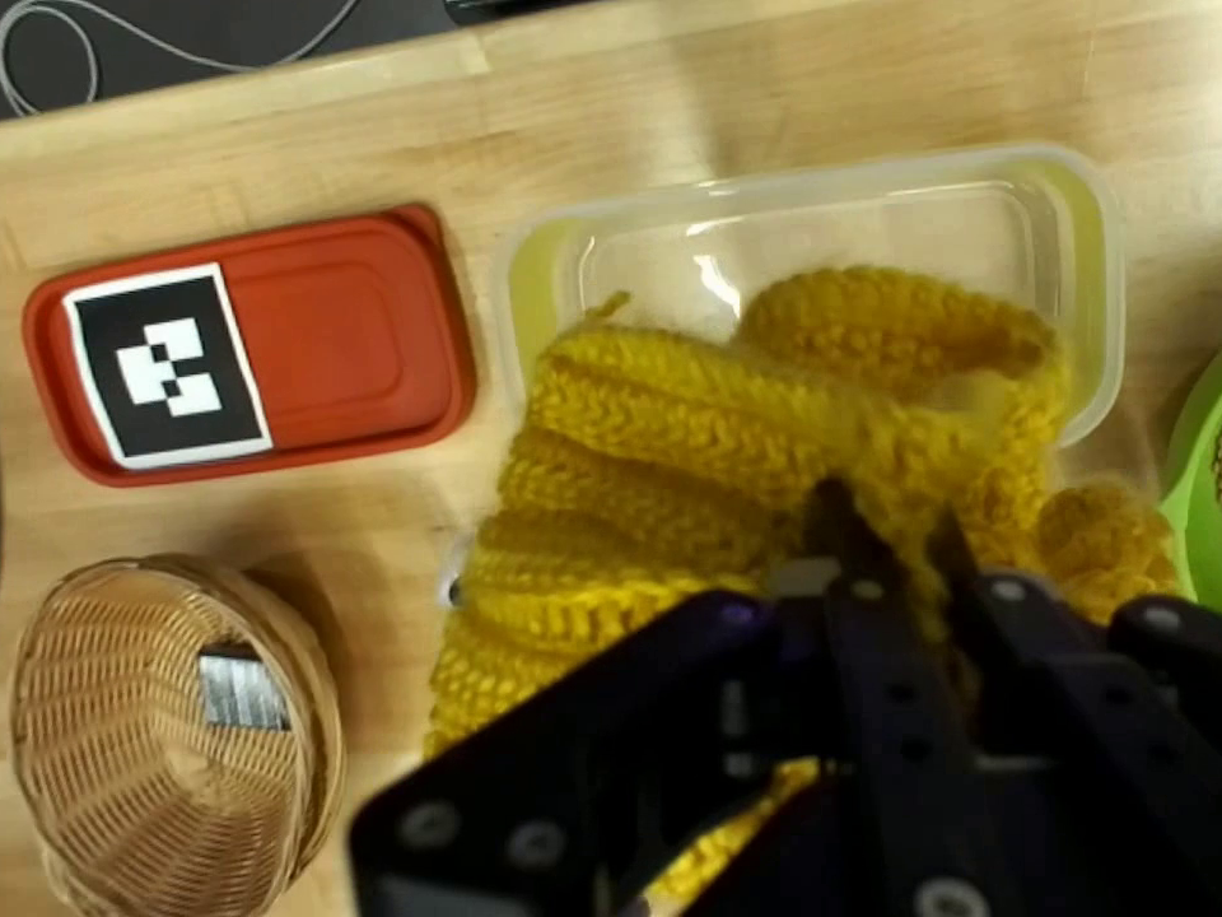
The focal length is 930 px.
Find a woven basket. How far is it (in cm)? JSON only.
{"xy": [185, 806], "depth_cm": 52.8}
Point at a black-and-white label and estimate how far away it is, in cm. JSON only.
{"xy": [162, 358], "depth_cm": 47.9}
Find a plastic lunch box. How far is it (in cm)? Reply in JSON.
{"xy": [993, 218], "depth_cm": 39.5}
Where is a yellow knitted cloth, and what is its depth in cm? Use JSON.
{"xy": [766, 422], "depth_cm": 17.2}
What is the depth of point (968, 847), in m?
0.075
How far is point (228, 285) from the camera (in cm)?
46.2
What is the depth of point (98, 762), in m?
0.503
